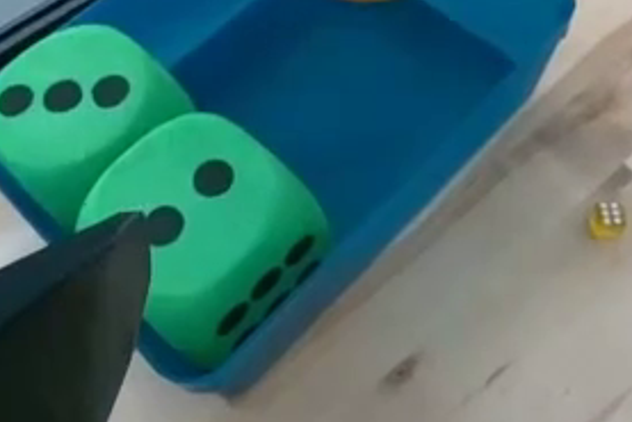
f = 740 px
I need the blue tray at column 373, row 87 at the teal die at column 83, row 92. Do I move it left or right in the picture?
Left.

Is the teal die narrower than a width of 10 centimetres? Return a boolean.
True

